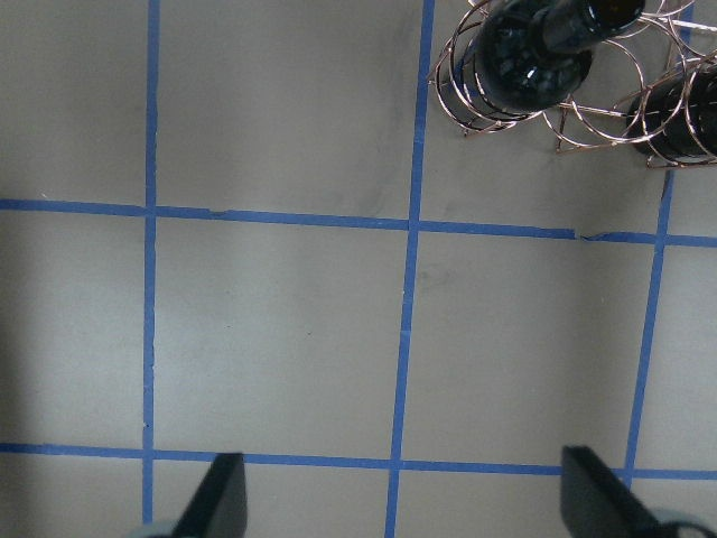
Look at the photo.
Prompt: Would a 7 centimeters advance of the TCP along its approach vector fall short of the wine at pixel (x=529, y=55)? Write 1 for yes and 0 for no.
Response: 1

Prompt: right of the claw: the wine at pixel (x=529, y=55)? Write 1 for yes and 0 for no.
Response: 1

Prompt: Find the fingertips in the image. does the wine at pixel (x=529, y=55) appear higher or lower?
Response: higher

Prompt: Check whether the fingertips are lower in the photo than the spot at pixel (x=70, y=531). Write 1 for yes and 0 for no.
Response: 0

